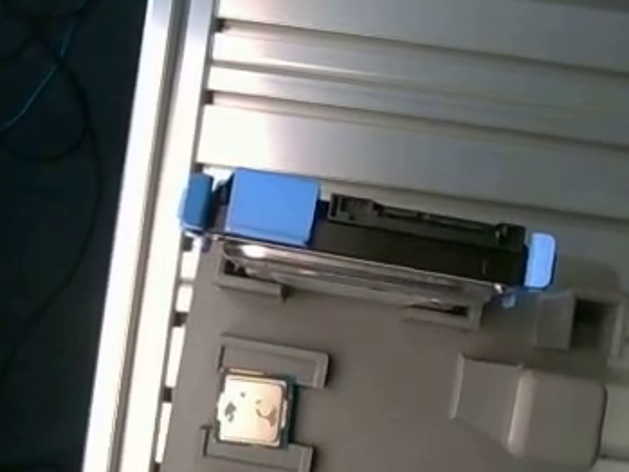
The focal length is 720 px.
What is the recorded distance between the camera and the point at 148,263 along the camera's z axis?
15.13 inches

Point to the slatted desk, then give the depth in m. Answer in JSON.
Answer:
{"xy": [509, 18], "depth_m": 0.392}

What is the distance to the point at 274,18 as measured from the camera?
394mm

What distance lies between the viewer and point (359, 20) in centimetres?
39.3

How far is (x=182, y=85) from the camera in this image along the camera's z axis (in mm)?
390

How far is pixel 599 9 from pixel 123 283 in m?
0.29

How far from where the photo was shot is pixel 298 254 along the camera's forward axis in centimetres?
22.5

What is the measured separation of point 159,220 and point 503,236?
0.22m

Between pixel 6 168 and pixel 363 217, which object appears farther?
pixel 6 168

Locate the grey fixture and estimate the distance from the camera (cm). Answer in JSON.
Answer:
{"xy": [382, 471], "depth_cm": 35.6}

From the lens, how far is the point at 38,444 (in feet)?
3.82

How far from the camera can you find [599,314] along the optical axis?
1.130ft

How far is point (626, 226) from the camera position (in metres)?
0.38

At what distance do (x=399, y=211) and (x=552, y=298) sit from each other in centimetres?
15.7

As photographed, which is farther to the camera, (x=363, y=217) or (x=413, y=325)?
(x=413, y=325)

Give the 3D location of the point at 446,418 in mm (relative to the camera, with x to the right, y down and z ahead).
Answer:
(68, 94, 359)

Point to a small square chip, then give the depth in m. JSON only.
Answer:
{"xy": [253, 413], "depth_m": 0.348}

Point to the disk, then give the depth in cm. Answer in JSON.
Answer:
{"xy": [373, 238], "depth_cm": 22.3}

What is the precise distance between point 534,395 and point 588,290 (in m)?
0.12

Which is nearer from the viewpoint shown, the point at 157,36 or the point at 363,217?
the point at 363,217

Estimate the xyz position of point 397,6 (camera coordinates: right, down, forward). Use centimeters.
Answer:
(4.5, -12.3, 39.4)
